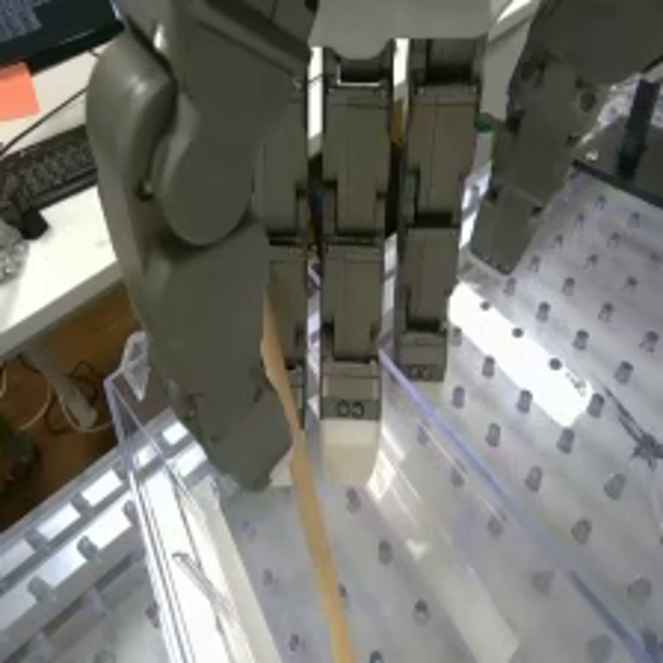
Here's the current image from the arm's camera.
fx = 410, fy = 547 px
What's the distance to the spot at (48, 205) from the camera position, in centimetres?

57.7 centimetres

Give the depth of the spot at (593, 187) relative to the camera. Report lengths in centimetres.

31.2 centimetres

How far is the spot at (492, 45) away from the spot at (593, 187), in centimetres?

54.0 centimetres

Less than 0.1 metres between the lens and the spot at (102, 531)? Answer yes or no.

no

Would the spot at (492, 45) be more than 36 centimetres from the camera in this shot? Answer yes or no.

yes

